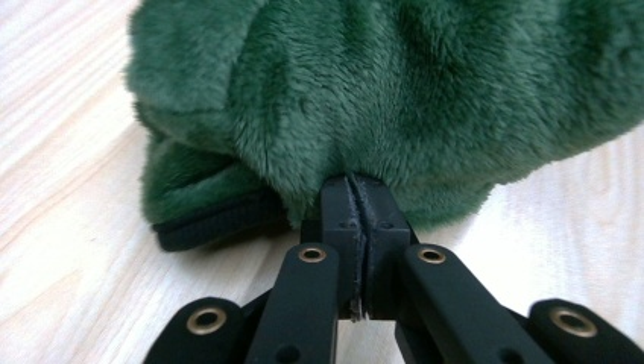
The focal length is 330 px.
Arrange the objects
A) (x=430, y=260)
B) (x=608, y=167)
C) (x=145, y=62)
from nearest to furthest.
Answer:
1. (x=430, y=260)
2. (x=145, y=62)
3. (x=608, y=167)

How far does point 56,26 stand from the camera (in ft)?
0.572

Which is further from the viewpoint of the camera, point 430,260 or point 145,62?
point 145,62

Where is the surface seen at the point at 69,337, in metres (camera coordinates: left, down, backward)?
(0.078, 0.048, -0.100)

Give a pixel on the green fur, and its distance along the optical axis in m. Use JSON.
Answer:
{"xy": [380, 91], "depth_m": 0.094}

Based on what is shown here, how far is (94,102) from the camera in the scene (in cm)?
14.8

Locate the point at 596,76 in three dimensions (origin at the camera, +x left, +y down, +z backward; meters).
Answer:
(-0.065, -0.025, -0.078)

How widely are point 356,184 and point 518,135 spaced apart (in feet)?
0.148

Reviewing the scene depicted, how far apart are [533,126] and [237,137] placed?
80 millimetres

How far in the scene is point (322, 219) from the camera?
0.079 meters

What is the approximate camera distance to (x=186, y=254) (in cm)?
11.5

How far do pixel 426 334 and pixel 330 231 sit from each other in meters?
0.029

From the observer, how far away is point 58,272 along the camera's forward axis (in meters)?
0.110

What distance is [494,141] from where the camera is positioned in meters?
0.089

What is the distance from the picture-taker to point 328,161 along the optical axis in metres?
0.087

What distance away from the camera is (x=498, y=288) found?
113 mm

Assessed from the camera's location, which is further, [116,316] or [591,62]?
[116,316]

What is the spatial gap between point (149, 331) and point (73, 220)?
0.052 meters
